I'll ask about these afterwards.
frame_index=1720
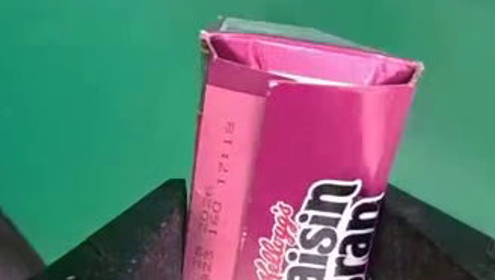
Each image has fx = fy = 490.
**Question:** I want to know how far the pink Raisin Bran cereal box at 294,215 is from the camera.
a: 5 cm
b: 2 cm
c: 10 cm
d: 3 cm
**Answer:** c

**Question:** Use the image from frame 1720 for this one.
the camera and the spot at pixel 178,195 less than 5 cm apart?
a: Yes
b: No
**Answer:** b

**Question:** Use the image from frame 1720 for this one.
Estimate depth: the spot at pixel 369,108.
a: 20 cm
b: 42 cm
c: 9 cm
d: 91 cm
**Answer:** c

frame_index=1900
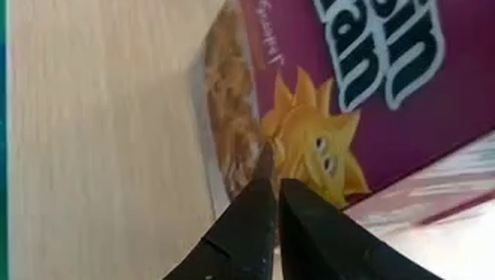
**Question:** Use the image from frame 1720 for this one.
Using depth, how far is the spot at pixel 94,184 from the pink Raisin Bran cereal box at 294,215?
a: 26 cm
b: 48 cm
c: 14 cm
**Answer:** a

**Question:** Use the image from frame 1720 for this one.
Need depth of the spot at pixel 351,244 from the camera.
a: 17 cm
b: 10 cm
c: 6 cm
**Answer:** b

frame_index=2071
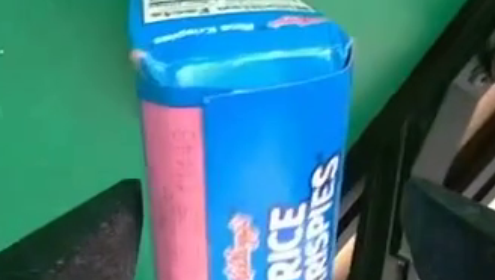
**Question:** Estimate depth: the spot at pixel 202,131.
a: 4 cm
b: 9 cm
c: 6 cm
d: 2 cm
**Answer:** b

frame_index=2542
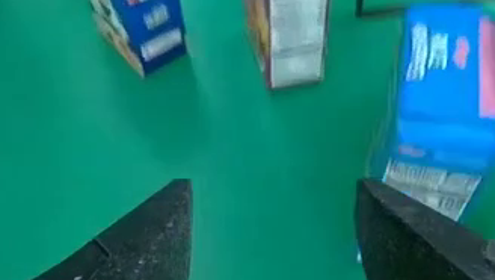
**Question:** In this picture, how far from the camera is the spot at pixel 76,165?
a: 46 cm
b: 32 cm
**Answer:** b

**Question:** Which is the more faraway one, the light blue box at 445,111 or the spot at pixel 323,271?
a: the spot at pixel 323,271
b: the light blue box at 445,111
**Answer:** a

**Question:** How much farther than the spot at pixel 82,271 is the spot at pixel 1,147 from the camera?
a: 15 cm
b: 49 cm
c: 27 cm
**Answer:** c

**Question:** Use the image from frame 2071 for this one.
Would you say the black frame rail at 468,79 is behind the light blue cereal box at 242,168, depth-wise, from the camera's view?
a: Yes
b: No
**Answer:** a

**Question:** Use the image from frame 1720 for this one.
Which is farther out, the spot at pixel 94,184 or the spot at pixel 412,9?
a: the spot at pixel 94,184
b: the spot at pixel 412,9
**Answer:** a

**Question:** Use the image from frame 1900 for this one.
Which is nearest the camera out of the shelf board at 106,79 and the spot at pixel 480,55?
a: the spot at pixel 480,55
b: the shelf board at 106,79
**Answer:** a

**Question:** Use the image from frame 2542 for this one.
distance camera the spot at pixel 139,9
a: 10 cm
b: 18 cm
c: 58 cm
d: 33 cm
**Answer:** d

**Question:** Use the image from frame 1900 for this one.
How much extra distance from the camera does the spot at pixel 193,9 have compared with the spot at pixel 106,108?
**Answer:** 3 cm

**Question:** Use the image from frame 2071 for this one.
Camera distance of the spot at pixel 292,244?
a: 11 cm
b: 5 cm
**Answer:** a

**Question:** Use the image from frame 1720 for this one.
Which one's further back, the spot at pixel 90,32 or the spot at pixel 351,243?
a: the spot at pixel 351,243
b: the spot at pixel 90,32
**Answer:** b

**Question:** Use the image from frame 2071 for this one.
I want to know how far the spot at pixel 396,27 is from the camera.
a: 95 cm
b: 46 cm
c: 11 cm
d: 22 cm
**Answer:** d

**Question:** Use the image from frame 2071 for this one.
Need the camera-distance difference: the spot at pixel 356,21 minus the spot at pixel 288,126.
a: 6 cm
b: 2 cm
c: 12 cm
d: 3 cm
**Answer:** c

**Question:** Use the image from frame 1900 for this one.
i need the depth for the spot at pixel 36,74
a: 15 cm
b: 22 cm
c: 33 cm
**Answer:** a

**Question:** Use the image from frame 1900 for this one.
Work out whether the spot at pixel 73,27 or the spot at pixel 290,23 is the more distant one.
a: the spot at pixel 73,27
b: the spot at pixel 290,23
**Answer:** a

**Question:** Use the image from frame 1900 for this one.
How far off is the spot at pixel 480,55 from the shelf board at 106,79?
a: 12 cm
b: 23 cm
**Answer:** a

